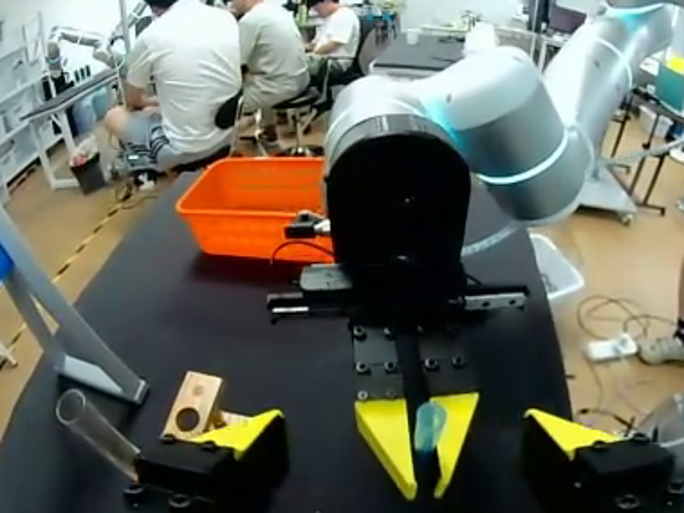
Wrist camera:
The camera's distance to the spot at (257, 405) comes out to 37 cm.
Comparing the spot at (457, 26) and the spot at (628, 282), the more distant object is the spot at (457, 26).
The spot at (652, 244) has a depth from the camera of 169 cm.
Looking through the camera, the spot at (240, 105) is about 151 cm away.
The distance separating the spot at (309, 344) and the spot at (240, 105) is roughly 137 cm.
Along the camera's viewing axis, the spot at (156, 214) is 66 cm out.
